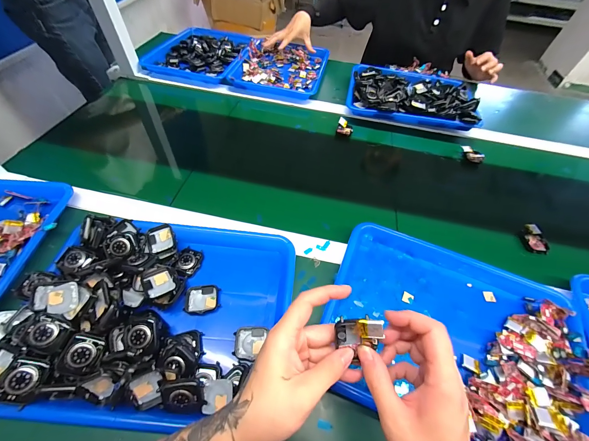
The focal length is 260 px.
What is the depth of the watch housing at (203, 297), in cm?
36.2
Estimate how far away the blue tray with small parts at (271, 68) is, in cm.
79.9
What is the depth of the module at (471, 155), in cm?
61.9
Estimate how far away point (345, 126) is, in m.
0.64
